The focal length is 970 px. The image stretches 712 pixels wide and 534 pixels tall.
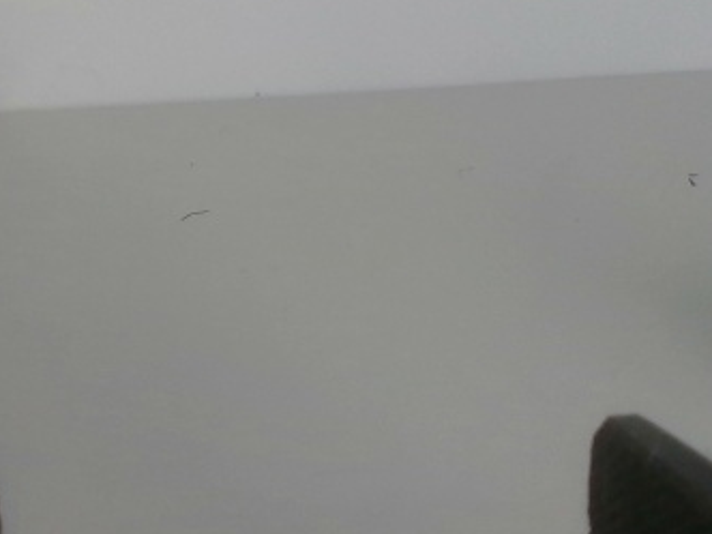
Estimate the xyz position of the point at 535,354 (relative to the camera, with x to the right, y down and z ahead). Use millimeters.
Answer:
(72, 35, 398)

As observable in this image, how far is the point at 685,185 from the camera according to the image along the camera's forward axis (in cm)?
51.9

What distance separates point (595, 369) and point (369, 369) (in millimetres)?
87

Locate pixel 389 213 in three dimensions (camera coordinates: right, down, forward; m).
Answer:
(0.017, -0.028, 0.504)

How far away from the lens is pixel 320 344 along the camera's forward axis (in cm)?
40.7

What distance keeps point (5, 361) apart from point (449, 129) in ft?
0.995

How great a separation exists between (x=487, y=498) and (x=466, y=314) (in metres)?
0.109

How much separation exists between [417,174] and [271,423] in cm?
21.7

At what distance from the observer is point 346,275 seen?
45.3cm

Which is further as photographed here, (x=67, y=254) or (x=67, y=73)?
(x=67, y=73)

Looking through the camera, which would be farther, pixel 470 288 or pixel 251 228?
pixel 251 228

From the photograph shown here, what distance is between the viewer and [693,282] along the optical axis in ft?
1.444

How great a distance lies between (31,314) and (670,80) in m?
0.432

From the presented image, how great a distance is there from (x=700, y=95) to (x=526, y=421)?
34.0 cm

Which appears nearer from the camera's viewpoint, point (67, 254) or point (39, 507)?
point (39, 507)

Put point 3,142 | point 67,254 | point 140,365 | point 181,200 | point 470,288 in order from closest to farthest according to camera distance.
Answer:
point 140,365 < point 470,288 < point 67,254 < point 181,200 < point 3,142

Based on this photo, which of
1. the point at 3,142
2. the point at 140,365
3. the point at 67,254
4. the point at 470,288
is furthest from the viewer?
the point at 3,142

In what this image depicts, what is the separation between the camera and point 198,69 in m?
0.626

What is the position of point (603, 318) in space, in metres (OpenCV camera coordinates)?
(0.103, 0.022, 0.418)

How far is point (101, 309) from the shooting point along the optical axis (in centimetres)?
43.5

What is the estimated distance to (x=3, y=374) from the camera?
395 mm

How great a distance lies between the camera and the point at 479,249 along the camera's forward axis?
0.469 metres

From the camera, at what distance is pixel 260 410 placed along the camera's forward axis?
0.370 m
